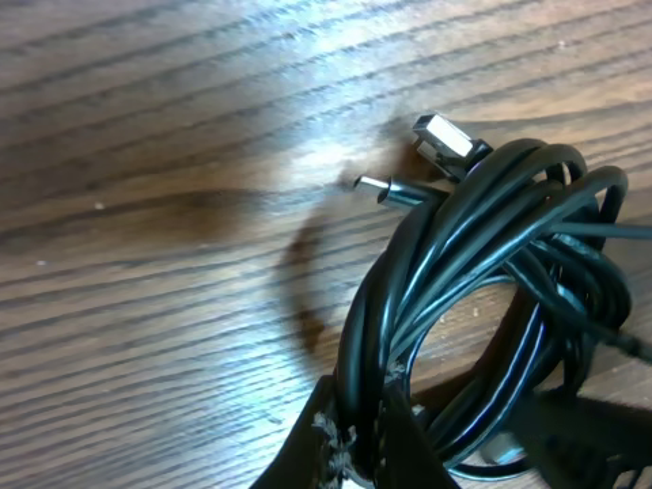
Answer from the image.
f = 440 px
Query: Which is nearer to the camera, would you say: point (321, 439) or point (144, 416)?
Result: Point (321, 439).
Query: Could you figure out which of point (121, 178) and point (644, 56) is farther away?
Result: Point (644, 56).
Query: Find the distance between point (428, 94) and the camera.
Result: Approx. 4.8 inches.
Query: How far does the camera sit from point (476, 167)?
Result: Approx. 4.3 inches.
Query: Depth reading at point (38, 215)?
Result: Approx. 4.3 inches.
